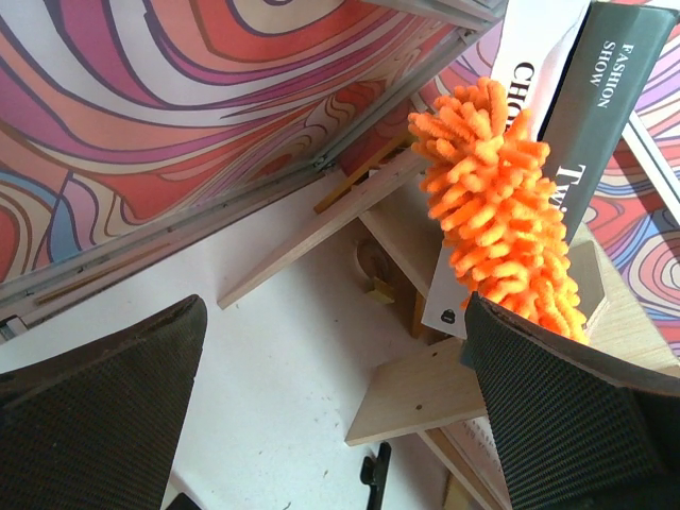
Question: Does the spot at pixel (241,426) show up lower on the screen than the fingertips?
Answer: yes

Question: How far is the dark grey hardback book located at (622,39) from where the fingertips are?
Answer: about 19 centimeters

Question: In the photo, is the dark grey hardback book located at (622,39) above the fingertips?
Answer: yes

